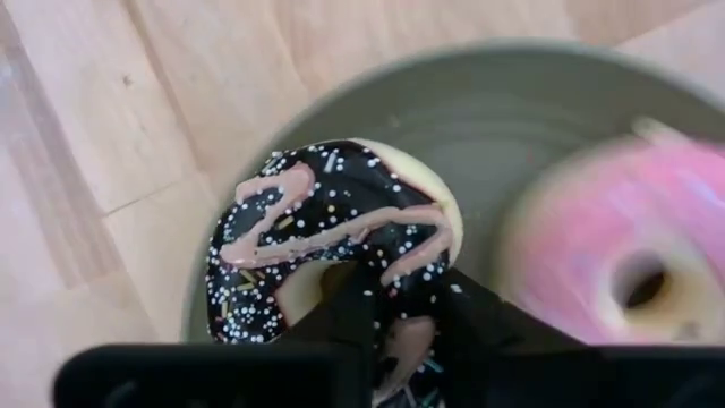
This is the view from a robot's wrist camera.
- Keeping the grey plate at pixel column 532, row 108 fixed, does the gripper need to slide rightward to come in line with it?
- yep
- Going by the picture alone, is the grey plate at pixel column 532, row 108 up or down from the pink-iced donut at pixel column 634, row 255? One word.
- up
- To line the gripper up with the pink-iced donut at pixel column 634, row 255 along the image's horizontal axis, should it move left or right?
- right
